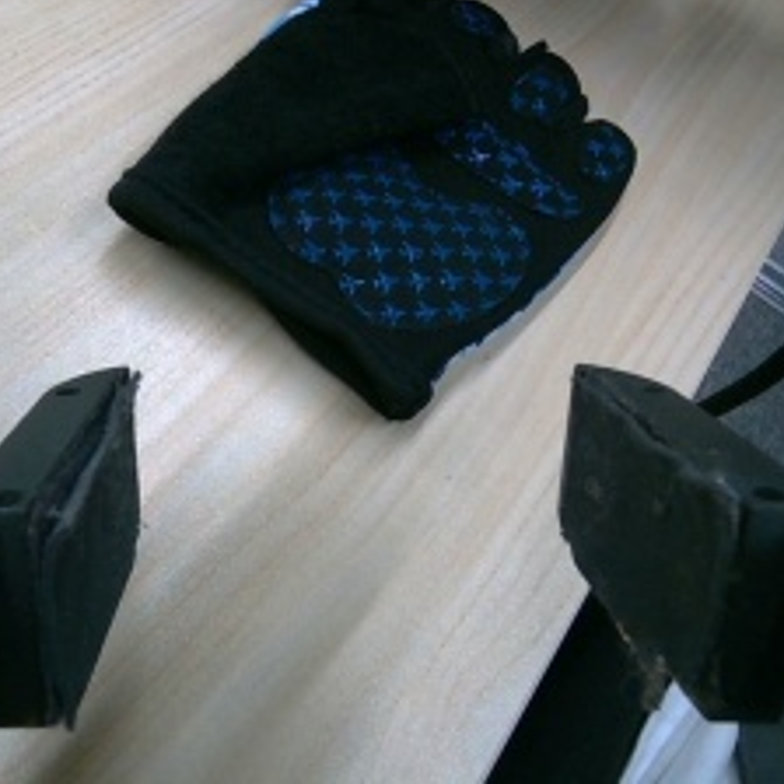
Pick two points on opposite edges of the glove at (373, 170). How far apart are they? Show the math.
Real size ≈ 7.7 cm
Edges: (252, 49), (517, 314)
Apparent size = sqrt((517 - 252)^2 + (314 - 49)^2) = 375 px
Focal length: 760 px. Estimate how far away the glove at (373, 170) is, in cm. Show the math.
Distance from the camera = focal length * real size / apparent size = 760 * 7.7 / 375 = 15.6 cm
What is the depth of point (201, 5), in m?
0.183
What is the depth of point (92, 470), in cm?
7.8
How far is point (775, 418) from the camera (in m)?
1.109
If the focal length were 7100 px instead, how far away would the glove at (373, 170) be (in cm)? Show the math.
Distance from the camera = focal length * real size / apparent size = 7100 * 7.7 / 375 = 145.8 cm
